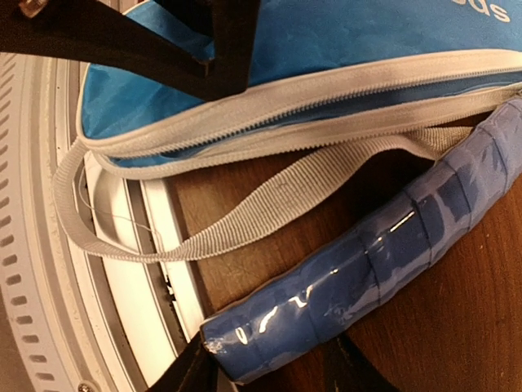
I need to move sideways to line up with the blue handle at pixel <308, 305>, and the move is 11 millimetres to the right.
